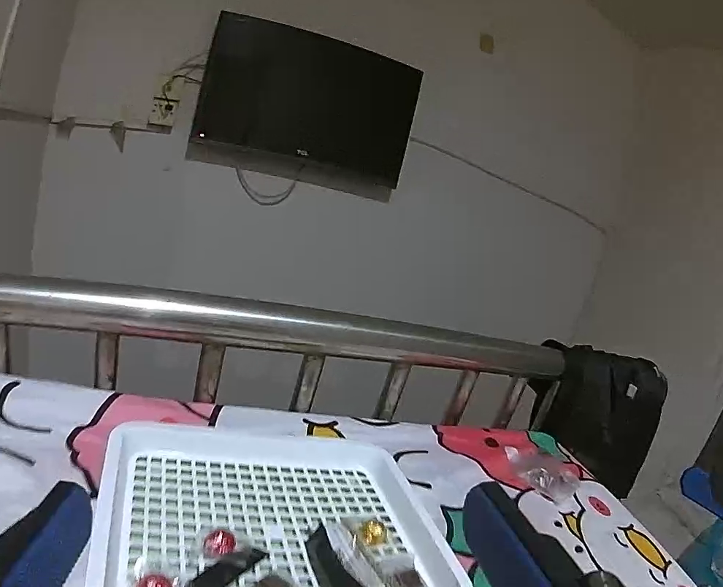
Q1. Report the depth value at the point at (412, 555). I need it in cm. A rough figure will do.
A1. around 39 centimetres

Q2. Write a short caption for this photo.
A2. Tray of wrapped items on a bed

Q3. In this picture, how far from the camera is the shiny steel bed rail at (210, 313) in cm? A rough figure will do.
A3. around 52 centimetres

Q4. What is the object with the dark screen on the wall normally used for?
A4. Watching shows and videos

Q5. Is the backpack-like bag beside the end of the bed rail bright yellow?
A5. No, it's black

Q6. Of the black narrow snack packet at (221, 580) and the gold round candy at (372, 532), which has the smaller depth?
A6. the black narrow snack packet

